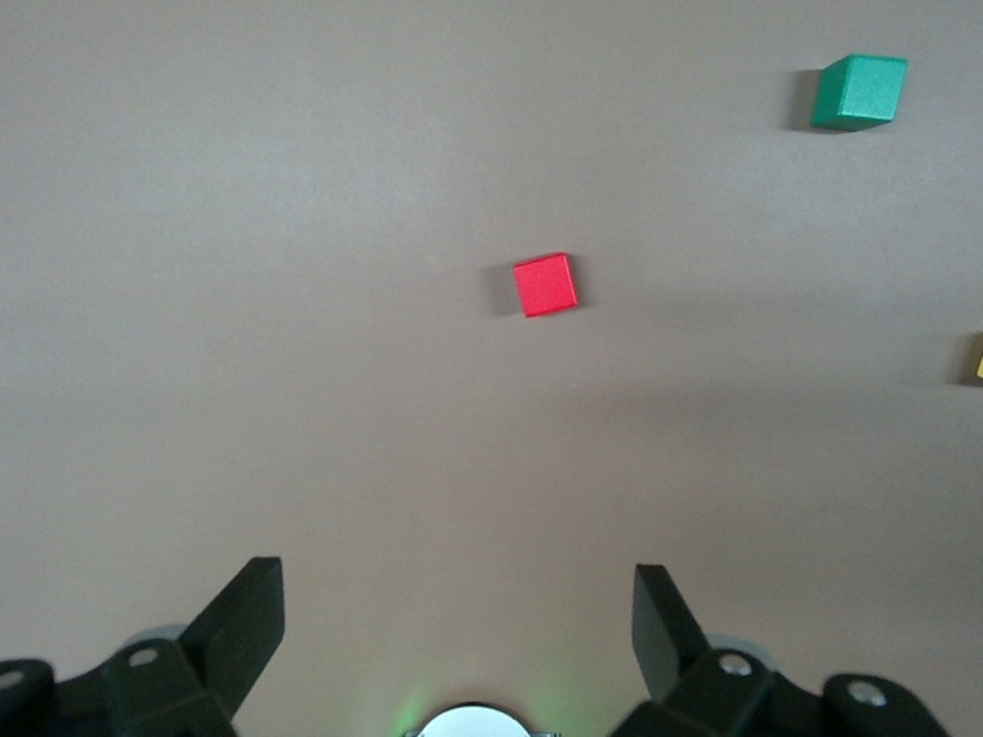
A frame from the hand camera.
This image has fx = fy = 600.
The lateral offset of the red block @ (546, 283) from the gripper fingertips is 55 millimeters to the right.
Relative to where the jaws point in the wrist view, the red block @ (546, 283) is 113 millimeters up.
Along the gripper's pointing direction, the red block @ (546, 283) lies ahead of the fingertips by 393 millimeters.
